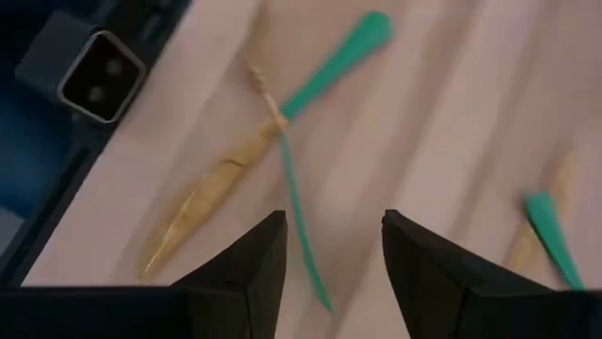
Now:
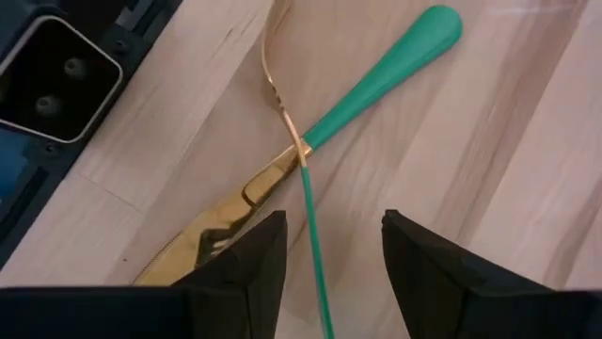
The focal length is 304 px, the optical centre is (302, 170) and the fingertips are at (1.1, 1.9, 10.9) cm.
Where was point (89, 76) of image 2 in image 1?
[124, 72]
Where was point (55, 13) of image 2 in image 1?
[105, 28]
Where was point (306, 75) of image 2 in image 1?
[280, 66]
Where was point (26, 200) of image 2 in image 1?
[73, 171]
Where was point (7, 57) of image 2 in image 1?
[73, 64]
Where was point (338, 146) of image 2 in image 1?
[307, 118]
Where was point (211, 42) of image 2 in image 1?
[207, 46]
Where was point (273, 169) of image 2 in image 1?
[259, 137]
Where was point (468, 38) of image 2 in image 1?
[398, 35]
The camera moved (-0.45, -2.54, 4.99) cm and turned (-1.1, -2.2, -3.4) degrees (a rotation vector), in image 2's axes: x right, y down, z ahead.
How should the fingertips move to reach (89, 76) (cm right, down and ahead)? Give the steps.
Match in image 1: (124, 72)
Lens distortion: small
Without the rotation = (124, 72) rotated by (1.1, 2.2, 3.4) degrees = (144, 58)
Parallax in x = 144 - 89 = 55 px
Pixels from centre = 144 - 302 = -158 px
Depth = (focal length × move right - pixels from centre × move ahead) / parallax = (304 × (-0.45) - (-158) × 4.99) / 55 = (-136.8 - (-788.42)) / 55 = 651.62 / 55 = 11.8 cm
Right of the camera = (x - centre x) × depth / focal length = (89 - 302) × 11.8 / 304 = -8.3 cm
Down from the camera = (y - centre y) × depth / focal length = (76 - 170) × 11.8 / 304 = -3.6 cm
From the fingertips = (right, down, depth) - fingertips = (-8.3, -3.6, 11.8) - (1.1, 1.9, 10.9) = (-9.4, -5.5, 0.9) cm
Between the fingers? no
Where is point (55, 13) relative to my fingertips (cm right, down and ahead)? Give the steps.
Match in image 1: (105, 28)
Lens distortion: small
Without the rotation = (105, 28) rotated by (1.1, 2.2, 3.4) degrees = (128, 13)
Parallax in x = 128 - 55 = 73 px
Pixels from centre = 128 - 302 = -174 px
Depth = (focal length × move right - pixels from centre × move ahead) / parallax = (304 × (-0.45) - (-174) × 4.99) / 73 = (-136.8 - (-868.26)) / 73 = 731.46 / 73 = 10.0 cm
Right of the camera = (x - centre x) × depth / focal length = (55 - 302) × 10.0 / 304 = -8.1 cm
Down from the camera = (y - centre y) × depth / focal length = (13 - 170) × 10.0 / 304 = -5.2 cm
From the fingertips = (right, down, depth) - fingertips = (-8.1, -5.2, 10.0) - (1.1, 1.9, 10.9) = (-9.2, -7.1, -0.9) cm
Between the fingers? no
